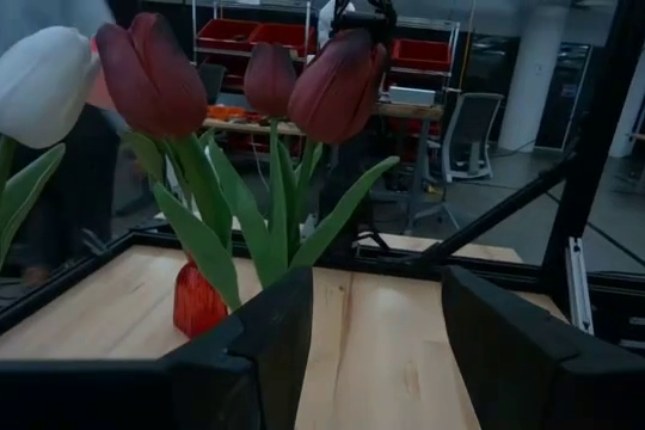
How far off is the green tulip stem @ 6,149 from the fingertips in each gripper direction in inches? A rough figure will do.
6 left; 1 up; 2 forward
How far off is the white tulip from the fingertips in each gripper direction in inches? A rough figure will do.
5 left; 2 up; 2 forward
